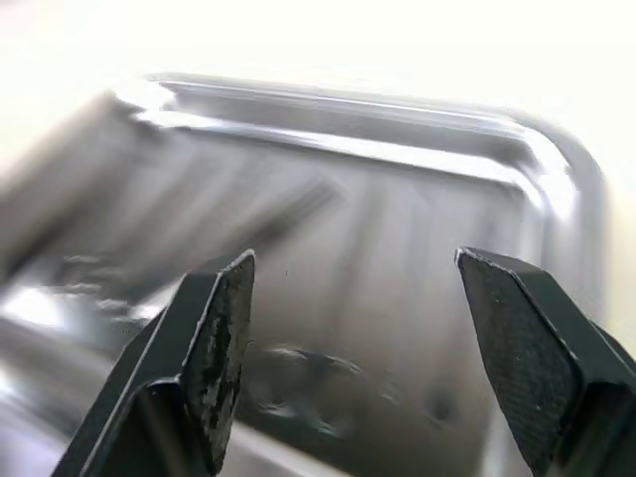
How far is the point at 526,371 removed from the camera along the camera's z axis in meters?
0.069

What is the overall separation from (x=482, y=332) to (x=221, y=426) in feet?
0.194

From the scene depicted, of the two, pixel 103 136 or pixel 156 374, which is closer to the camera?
pixel 156 374

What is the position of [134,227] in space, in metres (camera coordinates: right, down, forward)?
(-0.098, -0.004, 0.206)

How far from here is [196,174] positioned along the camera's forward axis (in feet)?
0.726

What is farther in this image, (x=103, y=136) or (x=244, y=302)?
(x=103, y=136)

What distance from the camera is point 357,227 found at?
0.570ft

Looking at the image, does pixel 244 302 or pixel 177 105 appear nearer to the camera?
pixel 244 302

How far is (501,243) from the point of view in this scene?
15.2 centimetres

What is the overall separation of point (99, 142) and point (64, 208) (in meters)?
0.049

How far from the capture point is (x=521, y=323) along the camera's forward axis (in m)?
0.071

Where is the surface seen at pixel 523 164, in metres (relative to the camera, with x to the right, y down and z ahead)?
(0.091, -0.031, 0.172)

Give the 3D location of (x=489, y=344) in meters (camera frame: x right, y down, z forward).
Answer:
(0.037, 0.024, 0.084)

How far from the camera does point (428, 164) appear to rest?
0.617ft

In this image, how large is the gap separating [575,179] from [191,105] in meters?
0.214

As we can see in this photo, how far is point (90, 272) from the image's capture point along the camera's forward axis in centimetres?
19.3

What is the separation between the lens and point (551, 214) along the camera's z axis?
0.500 ft

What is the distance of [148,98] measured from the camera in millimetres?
260

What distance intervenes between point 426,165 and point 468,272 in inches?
4.02

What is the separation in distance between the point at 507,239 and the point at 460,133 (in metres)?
0.066

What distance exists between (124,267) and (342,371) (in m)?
0.122

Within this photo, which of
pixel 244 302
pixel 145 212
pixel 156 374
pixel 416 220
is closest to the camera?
pixel 156 374

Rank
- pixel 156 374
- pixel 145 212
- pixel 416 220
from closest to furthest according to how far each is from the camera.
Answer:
pixel 156 374
pixel 416 220
pixel 145 212
